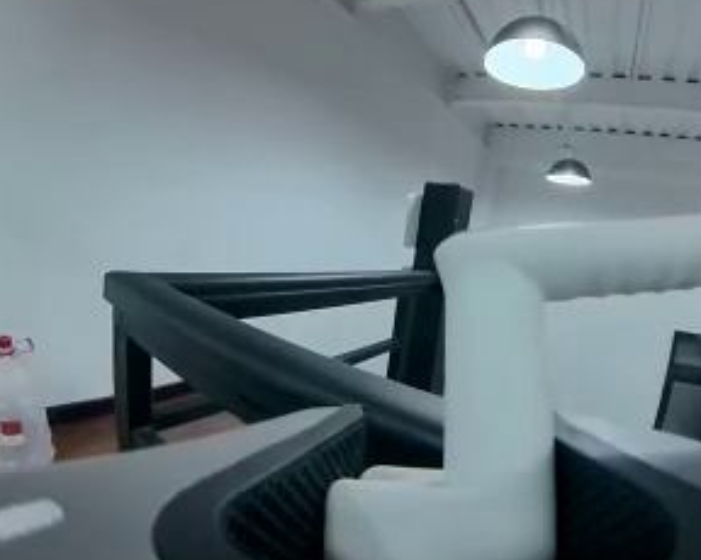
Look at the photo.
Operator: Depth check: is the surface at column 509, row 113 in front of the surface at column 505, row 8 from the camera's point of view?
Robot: no
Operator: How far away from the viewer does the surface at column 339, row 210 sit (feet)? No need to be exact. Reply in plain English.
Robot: The surface at column 339, row 210 sits 9 feet from the camera.
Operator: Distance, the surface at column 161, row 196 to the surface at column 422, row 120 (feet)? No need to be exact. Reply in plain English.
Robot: As the crow flies, the surface at column 161, row 196 to the surface at column 422, row 120 is 8 feet.
